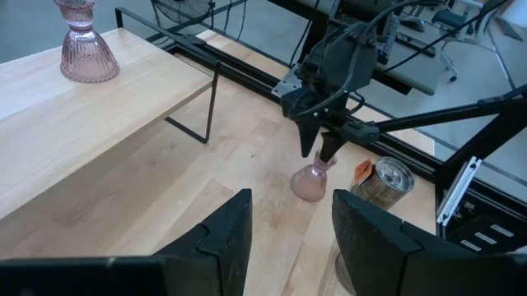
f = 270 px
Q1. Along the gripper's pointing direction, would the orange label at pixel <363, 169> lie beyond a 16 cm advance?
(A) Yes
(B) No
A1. (A) Yes

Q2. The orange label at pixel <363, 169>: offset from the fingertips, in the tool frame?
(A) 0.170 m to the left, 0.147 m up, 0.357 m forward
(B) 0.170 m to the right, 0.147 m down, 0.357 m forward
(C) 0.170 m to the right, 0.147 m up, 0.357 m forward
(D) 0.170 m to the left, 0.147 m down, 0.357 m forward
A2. (B) 0.170 m to the right, 0.147 m down, 0.357 m forward

